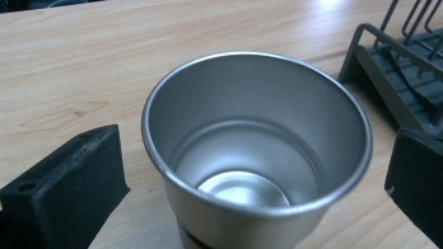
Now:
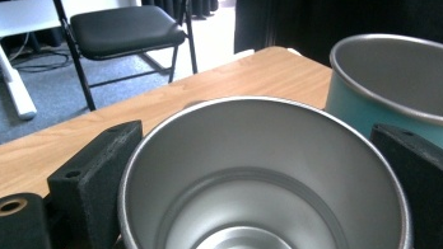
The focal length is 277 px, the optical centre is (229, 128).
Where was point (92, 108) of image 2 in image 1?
hidden
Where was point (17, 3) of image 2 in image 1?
out of view
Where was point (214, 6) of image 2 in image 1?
out of view
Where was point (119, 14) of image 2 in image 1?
out of view
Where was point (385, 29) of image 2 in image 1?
out of view
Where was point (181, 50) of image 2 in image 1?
out of view
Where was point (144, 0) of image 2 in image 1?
out of view
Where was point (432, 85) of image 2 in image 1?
out of view
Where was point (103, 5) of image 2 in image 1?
out of view
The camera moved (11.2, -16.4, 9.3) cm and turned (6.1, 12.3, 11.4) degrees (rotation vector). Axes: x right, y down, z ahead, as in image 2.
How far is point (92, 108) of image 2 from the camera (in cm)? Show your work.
Match in image 1: hidden, so can't triangulate
Estimated depth ≈ 98.8 cm
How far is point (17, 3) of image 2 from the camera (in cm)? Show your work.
Match in image 1: out of view, so can't triangulate
Estimated depth ≈ 134.9 cm
